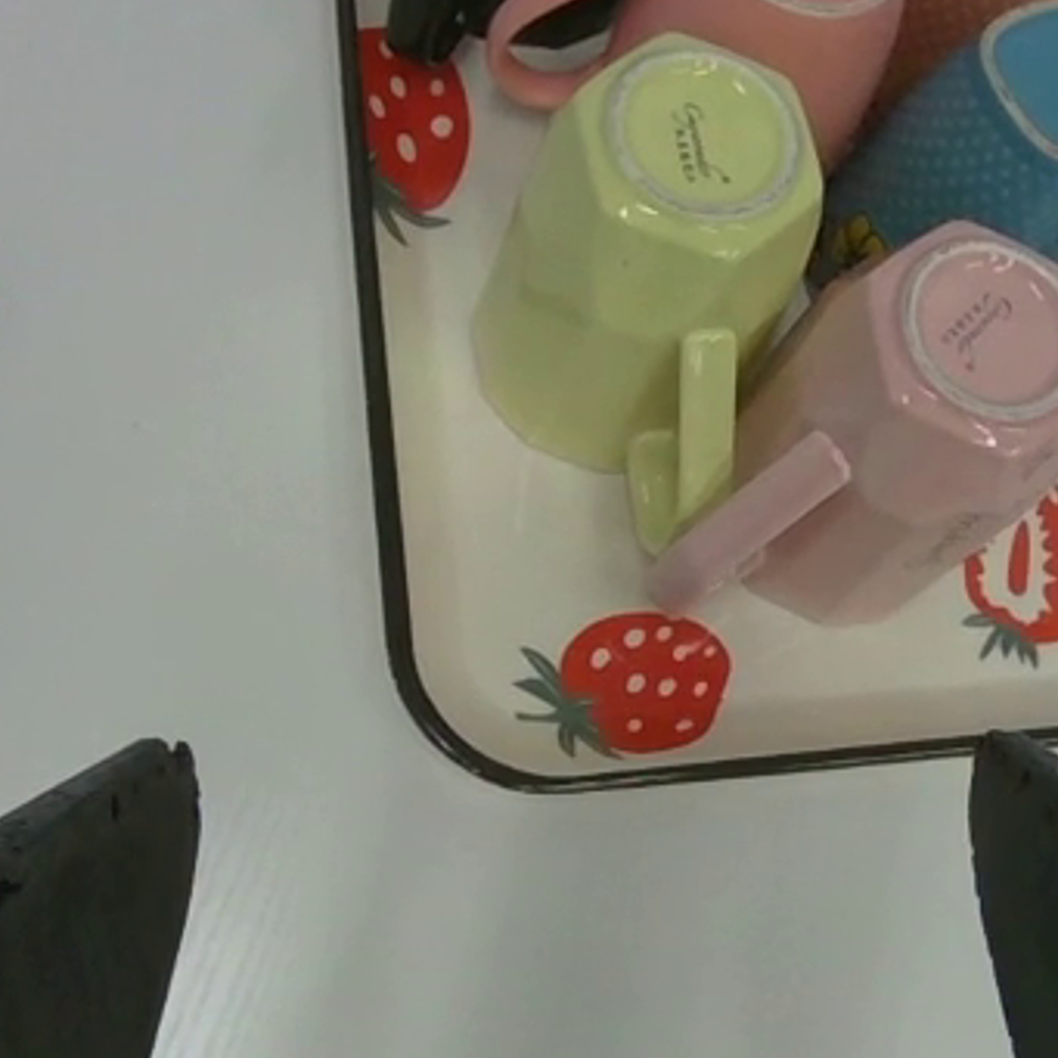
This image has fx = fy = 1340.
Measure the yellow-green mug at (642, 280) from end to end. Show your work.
Actual span ≈ 12.2 cm
Edge pixels: (576, 463), (725, 51)
Span in pixels = √((725 − 576)² + (463 − 51)²) = 438 px
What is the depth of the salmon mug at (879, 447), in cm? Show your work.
Actual span ≈ 7.0 cm
Edge pixels: (767, 382), (1011, 525)
Span in pixels = √((1011 − 767)² + (525 − 382)²) = 283 px
Depth = focal length × actual span / span in pixels = 1340 × 7.0 / 283 = 33.1 cm
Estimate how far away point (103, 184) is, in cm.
40.2
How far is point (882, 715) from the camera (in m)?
0.402
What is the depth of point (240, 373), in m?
0.394
